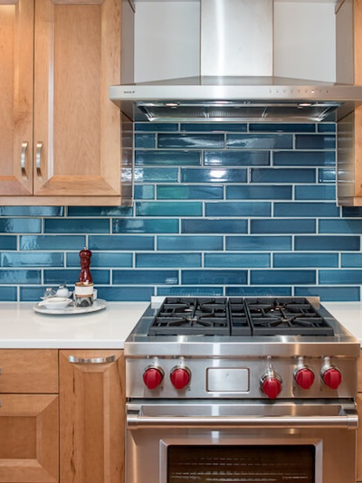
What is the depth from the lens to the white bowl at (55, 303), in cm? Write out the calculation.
Edges: (38, 303), (71, 303)
True size across the view ≈ 13.8 cm
Apparent size = 71 - 38 = 33 px
Focal length ≈ 470 px
Distance from the camera = focal length * true size / apparent size = 470 * 13.8 / 33 = 196.5 cm
